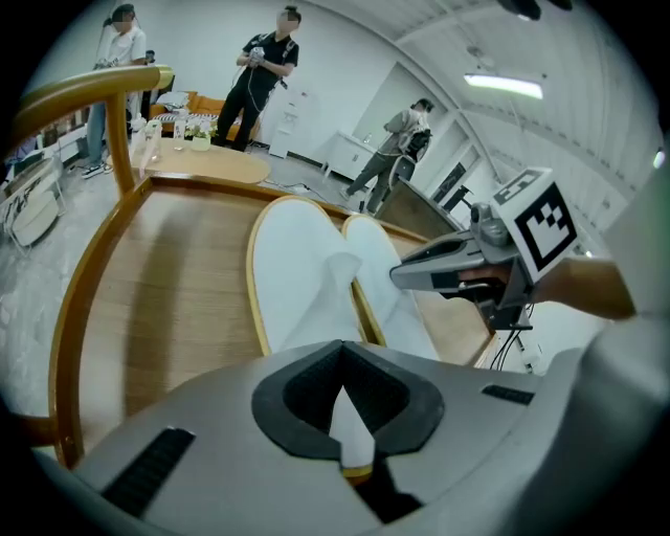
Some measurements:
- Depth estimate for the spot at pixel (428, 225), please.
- Its depth is about 51.1 cm.
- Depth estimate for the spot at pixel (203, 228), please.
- Its depth is about 12.7 cm.
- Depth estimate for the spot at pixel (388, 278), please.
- Its depth is about 18.4 cm.
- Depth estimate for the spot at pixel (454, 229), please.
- Its depth is about 42.2 cm.
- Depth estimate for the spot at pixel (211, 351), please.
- Its depth is about 8.4 cm.
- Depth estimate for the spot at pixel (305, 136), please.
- Its depth is about 226.6 cm.
